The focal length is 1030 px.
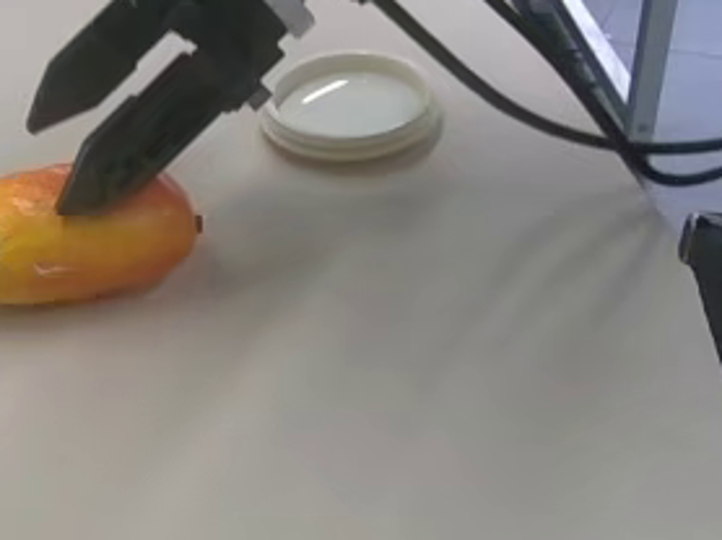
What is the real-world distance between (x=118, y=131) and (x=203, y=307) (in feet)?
0.246

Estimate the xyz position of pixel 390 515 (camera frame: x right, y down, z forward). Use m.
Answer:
(0.008, 0.074, 0.325)

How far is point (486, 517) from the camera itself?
326 millimetres

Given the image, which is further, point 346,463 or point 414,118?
point 414,118

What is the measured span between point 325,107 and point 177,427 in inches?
8.20

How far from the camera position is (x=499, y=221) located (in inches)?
17.16

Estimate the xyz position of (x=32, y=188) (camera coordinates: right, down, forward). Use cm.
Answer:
(-12.5, -3.1, 38.0)

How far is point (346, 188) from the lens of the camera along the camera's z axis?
1.486ft

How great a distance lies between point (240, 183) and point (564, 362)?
16.3 cm

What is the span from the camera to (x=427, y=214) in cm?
43.8

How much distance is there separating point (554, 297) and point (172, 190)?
0.151 m

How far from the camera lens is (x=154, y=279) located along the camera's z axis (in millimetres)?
396

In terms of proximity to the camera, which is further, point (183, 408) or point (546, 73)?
point (546, 73)

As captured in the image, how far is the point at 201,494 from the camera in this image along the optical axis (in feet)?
1.075

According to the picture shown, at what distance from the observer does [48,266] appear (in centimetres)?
37.2

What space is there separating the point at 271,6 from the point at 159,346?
131 millimetres

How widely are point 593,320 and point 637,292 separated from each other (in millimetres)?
24

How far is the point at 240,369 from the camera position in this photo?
0.369 metres

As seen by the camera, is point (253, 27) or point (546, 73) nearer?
point (253, 27)

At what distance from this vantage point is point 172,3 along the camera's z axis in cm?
35.8

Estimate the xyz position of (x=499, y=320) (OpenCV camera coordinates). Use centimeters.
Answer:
(5.0, 1.8, 39.2)
